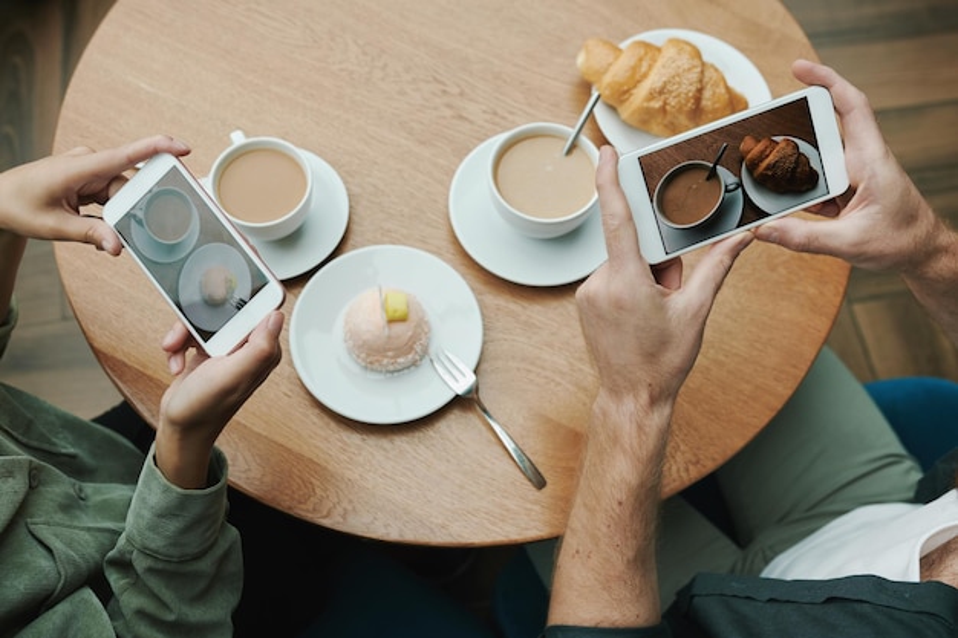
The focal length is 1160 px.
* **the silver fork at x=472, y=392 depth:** 0.892 metres.
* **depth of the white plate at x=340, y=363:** 0.902 metres.
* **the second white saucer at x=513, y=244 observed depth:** 0.934 metres.
